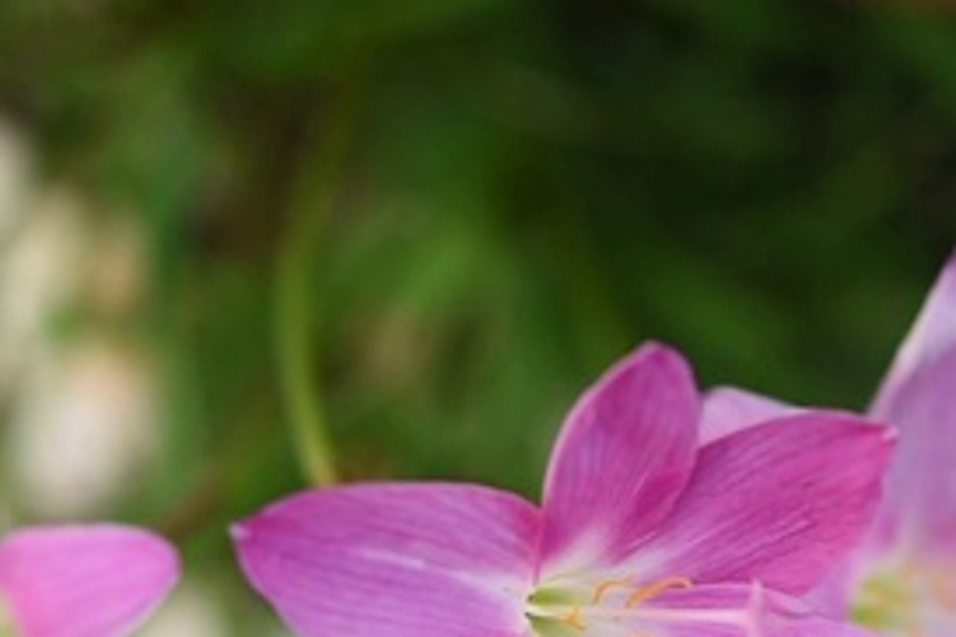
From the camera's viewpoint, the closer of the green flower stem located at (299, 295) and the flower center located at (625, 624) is the flower center.
